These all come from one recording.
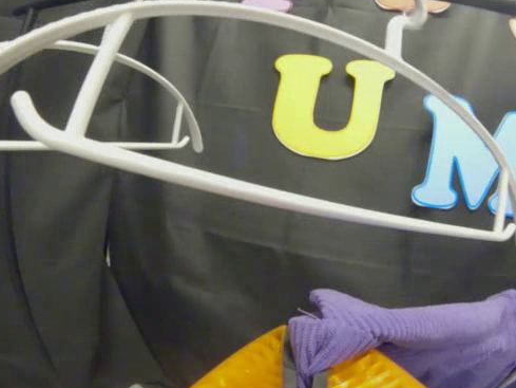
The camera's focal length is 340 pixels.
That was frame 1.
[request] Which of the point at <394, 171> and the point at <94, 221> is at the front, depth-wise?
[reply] point at <394, 171>
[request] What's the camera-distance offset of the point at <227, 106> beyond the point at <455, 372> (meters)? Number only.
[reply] 0.851
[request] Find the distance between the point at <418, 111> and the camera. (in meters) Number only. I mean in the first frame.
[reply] 0.772
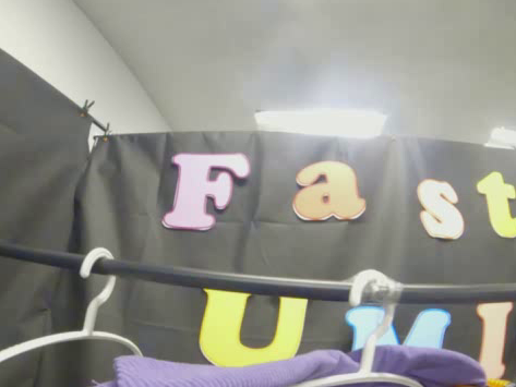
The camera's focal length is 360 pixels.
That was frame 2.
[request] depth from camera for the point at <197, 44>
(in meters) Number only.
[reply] 2.316
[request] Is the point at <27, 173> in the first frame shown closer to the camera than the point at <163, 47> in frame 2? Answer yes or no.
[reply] Yes
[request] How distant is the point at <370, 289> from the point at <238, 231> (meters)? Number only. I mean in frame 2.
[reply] 0.873
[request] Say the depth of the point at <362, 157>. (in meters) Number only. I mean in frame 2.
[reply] 1.229
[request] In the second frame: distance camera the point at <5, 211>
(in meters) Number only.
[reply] 0.873
